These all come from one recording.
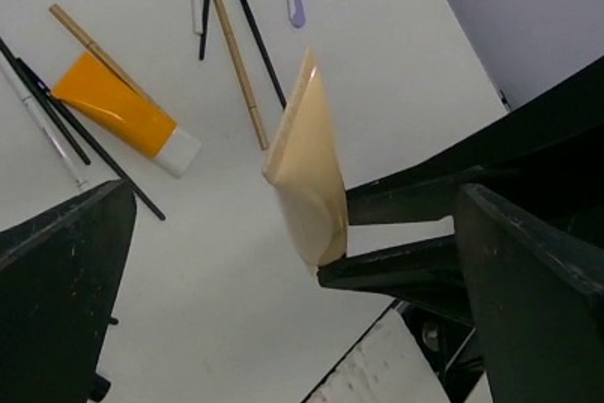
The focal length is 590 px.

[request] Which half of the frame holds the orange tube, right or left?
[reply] left
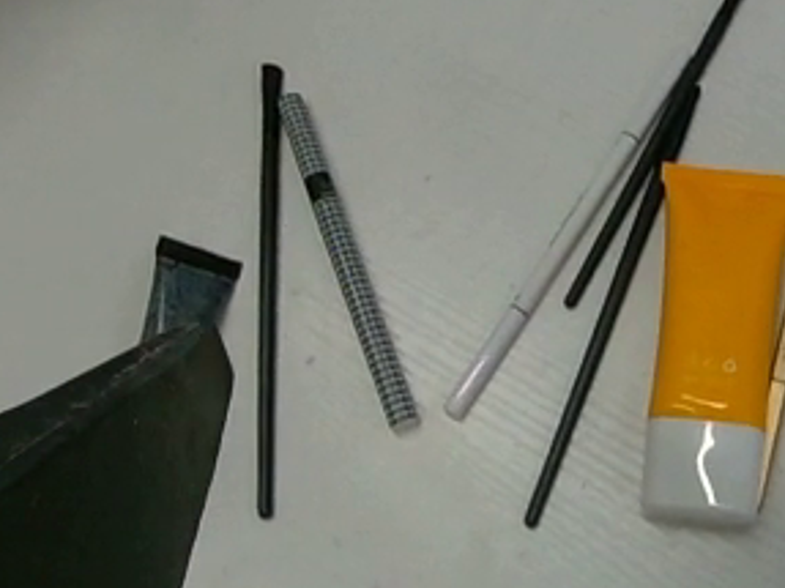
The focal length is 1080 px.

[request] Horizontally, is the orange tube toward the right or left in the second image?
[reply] right
